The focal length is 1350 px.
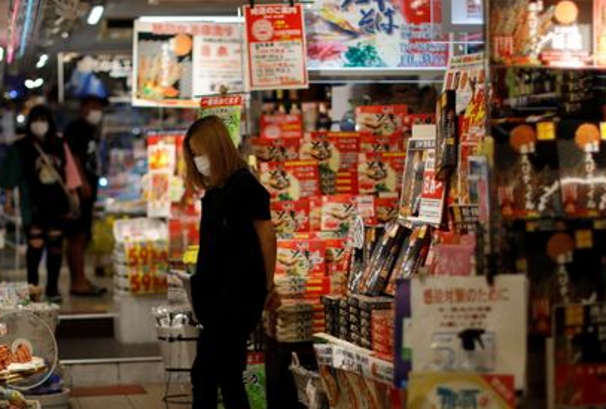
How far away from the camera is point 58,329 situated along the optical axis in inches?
507

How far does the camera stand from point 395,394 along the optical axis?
5.88 metres

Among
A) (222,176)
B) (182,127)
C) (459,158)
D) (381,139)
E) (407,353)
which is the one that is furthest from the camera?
(182,127)

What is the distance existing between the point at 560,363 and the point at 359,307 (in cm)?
171

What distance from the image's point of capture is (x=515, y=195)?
16.2ft

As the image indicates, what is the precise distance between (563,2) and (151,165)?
25.6ft

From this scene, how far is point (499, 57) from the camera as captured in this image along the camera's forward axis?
16.2ft

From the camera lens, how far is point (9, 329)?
8.52 m

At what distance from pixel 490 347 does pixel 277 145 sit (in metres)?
4.67

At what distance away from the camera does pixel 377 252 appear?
6620mm

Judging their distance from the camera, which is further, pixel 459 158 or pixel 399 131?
pixel 399 131

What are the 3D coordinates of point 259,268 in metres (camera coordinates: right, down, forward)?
(-0.24, 0.35, 7.43)

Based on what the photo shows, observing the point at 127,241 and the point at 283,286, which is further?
the point at 127,241

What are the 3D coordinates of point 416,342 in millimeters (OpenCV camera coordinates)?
(393, 482, 4697)

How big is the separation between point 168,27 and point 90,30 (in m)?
9.47

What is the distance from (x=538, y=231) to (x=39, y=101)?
10.4 m

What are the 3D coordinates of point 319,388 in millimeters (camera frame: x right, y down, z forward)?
(85, 961, 7008)

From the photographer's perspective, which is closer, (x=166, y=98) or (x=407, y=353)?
(x=407, y=353)

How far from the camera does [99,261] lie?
65.1 ft

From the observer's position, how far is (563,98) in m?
5.16

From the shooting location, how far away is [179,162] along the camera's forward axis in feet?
41.0

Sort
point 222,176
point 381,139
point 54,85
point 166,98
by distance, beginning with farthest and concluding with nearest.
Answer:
1. point 54,85
2. point 166,98
3. point 381,139
4. point 222,176

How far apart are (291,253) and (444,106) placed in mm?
3009
